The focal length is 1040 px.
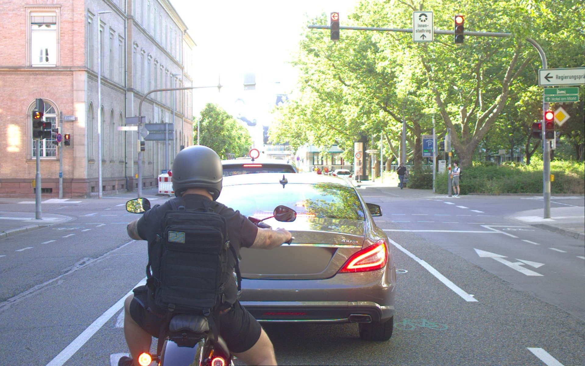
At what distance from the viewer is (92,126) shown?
4833 cm

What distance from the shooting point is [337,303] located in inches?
309

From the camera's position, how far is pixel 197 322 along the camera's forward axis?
4.90 metres

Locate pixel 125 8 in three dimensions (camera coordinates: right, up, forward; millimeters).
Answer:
(-8968, 9259, 56844)

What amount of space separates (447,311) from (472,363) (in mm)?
2863

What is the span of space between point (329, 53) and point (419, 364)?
66619 millimetres

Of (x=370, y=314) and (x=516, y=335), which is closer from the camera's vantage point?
(x=370, y=314)

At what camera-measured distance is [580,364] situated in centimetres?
822

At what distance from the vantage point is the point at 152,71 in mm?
66574

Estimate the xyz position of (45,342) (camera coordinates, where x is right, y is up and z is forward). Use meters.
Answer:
(-2.15, -1.42, 9.17)

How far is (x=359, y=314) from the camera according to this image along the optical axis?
795 cm

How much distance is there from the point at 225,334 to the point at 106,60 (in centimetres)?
4769

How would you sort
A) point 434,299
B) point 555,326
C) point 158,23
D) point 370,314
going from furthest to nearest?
point 158,23, point 434,299, point 555,326, point 370,314

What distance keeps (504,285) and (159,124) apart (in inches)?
2069

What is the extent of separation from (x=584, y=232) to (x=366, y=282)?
17.0 meters

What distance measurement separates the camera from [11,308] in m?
11.7

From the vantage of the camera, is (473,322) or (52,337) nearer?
(52,337)

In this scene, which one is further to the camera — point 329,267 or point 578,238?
point 578,238

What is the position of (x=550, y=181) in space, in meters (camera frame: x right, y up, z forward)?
(12.92, -0.08, 51.86)

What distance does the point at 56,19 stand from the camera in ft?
159

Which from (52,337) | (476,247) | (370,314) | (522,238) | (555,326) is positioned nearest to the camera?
(370,314)

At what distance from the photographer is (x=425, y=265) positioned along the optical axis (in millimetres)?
15921

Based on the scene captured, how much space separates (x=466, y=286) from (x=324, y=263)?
18.1 ft
